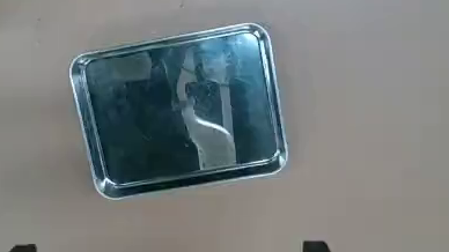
the metal tray at (179, 110) ahead of fingertips along the tool axis: 45 cm
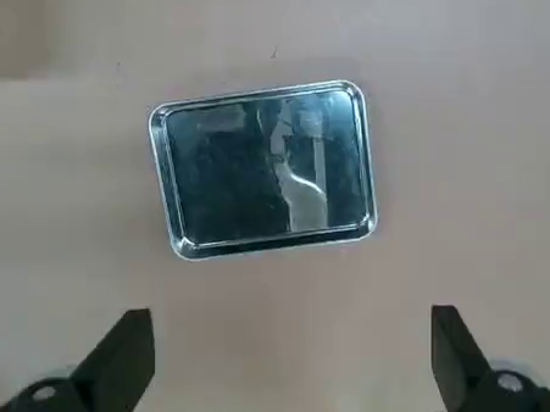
the tray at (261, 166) ahead of fingertips along the tool axis: 44 cm
